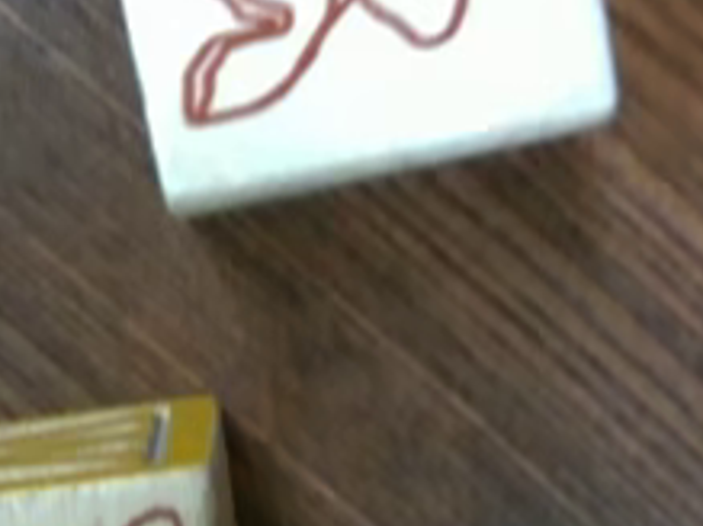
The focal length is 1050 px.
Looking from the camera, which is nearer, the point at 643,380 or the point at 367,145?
the point at 367,145

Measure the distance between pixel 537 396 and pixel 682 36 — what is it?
35 mm

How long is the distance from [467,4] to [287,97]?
0.013 meters

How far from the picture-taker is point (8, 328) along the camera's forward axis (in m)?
0.098

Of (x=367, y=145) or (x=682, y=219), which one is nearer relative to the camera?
(x=367, y=145)

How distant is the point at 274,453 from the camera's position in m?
0.102

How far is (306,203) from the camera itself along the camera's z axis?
10.1 cm

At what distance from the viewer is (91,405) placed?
0.099 meters

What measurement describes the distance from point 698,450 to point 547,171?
0.100ft

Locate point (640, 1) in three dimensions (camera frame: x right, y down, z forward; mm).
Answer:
(25, -23, 104)

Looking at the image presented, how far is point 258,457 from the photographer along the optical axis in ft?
0.333

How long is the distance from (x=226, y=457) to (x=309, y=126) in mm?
39

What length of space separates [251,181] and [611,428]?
0.052 m

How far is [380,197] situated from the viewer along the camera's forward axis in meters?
0.102

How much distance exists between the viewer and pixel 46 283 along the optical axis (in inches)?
3.87

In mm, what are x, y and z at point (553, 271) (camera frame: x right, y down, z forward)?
(18, 1, 104)

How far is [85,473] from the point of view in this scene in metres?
0.072

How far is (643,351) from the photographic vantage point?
106 millimetres

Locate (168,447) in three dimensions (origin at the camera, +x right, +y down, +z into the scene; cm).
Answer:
(-1.4, 1.4, 7.8)

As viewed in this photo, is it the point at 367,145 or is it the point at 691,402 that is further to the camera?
the point at 691,402
